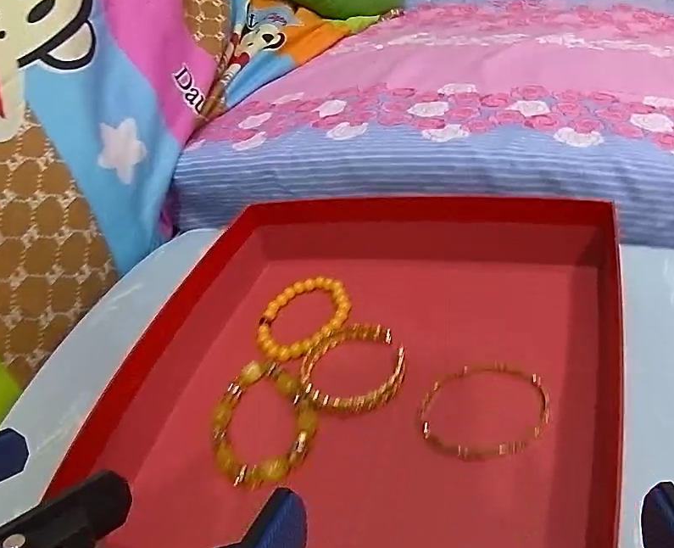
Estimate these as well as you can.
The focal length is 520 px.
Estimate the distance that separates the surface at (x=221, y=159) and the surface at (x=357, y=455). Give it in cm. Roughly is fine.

A string stretched from the surface at (x=221, y=159) to the surface at (x=357, y=455) would measure 34 cm.

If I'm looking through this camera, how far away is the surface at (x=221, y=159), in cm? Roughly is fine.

The surface at (x=221, y=159) lies at roughly 49 cm from the camera.

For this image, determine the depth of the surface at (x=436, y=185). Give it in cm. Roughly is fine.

Relative to the camera, the surface at (x=436, y=185) sits at a depth of 39 cm.

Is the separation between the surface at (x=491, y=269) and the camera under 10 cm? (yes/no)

no

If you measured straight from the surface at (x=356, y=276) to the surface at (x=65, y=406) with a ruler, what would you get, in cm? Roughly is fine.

The distance of the surface at (x=356, y=276) from the surface at (x=65, y=406) is about 22 cm.

